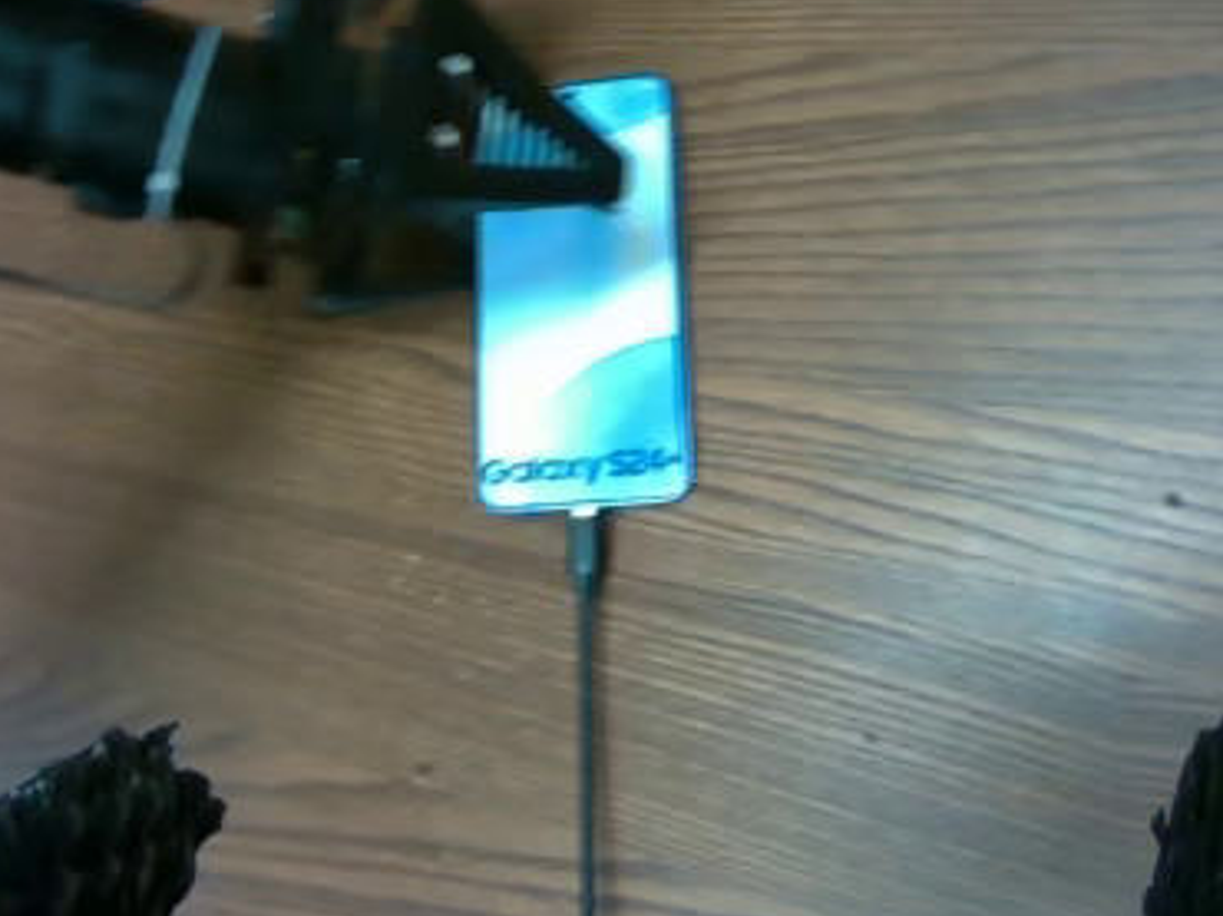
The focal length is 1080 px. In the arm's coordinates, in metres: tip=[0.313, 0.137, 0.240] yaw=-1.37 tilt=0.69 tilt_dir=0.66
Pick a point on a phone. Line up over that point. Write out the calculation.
Phone: pixel (583, 322)
Where the gripper would land: (971, 661)
Gap right in the image ≈ -0.131 m
Gap up in the image ≈ 0.117 m
Image right, in the arm's axes = (cos(yaw), sin(yaw)) = (cos(-1.37), sin(-1.37)) = (0.199, -0.980)
Image up, in the arm's axes = (-sin(yaw), cos(yaw)) = (0.980, 0.199)
Move = gap right × image right + gap up × image up = -0.131 × (0.199, -0.980) + 0.117 × (0.980, 0.199) = (0.089, 0.152) m
Goal = tip + move = (0.313, 0.137) + (0.089, 0.152) = (0.402, 0.289) m
Distance to move = √(0.089² + 0.152²) = 0.176 m
Lined up before the move (within 0.02 m)? 0.176 ≥ 0.02, so no
